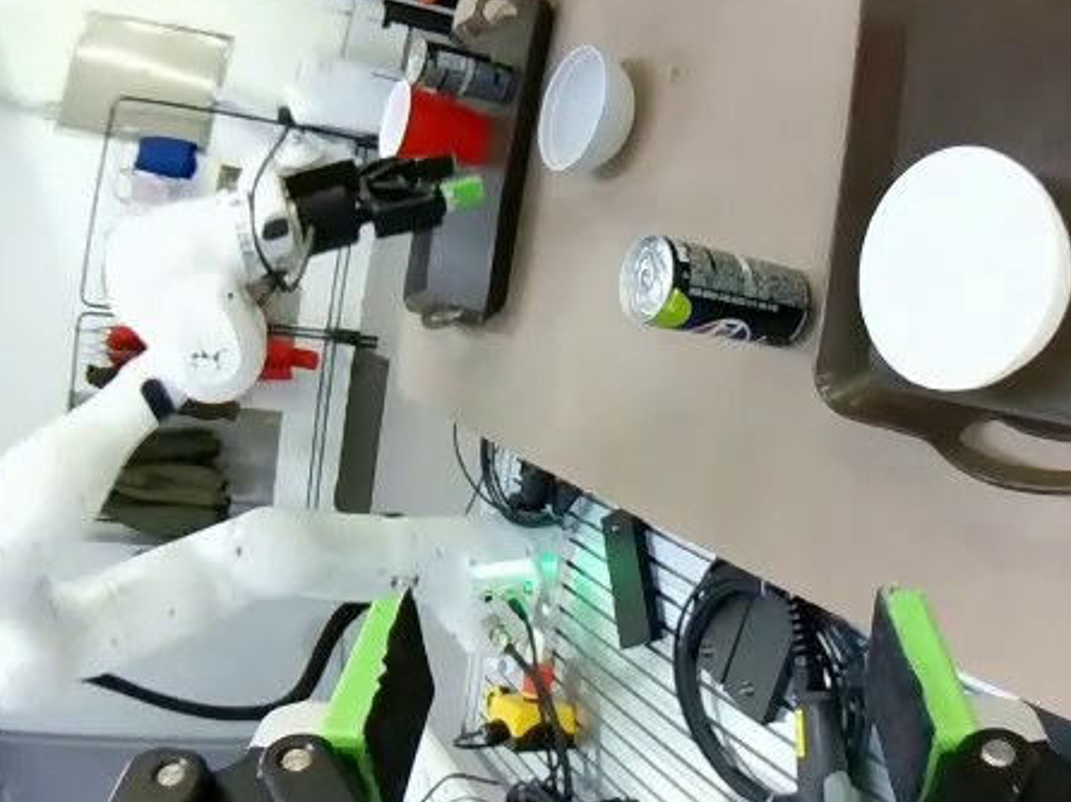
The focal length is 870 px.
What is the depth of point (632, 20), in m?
0.753
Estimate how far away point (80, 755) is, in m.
3.648
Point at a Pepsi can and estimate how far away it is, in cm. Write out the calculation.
Position in the image: (716, 284)
Edges: (709, 335), (726, 253)
Apparent size = sqrt((726 - 709)**2 + (335 - 253)**2) = 84 px
Physical size ~ 4.9 cm
Distance from the camera = focal length * physical size / apparent size = 870 * 4.9 / 84 = 50.8 cm
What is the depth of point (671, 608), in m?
0.876
